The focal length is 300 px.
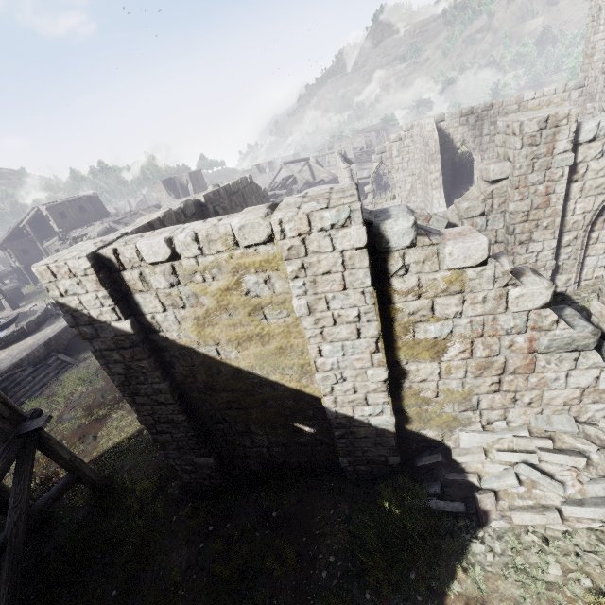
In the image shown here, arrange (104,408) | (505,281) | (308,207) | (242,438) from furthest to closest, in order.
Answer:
(104,408) → (242,438) → (505,281) → (308,207)

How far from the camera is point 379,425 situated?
6281 mm

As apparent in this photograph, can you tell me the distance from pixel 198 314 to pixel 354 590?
592 cm

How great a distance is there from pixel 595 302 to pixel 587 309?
4056 mm

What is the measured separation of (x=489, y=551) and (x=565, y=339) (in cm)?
387

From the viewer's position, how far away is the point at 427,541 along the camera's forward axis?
17.8 ft

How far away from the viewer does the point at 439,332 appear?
17.7 ft

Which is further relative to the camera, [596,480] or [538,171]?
[538,171]

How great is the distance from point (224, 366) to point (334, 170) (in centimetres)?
4542

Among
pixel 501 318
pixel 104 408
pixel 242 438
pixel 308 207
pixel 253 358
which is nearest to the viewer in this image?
pixel 308 207

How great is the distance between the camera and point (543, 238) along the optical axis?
347 inches

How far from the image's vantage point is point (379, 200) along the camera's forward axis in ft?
106

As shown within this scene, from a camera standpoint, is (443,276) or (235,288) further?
(235,288)

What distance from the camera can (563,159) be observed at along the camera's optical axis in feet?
25.5

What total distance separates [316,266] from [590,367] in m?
5.28

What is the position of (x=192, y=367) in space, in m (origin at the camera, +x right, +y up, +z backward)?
(-2.42, -1.42, -6.64)

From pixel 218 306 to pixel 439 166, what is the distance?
18221 millimetres

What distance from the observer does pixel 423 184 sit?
21016 mm

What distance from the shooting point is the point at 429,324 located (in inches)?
210

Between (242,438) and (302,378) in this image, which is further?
(242,438)

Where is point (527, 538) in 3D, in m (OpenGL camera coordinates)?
(3.82, -4.01, -5.15)

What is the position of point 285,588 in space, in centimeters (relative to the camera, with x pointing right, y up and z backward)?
(-36, -582, -615)

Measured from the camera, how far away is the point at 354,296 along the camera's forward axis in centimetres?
486
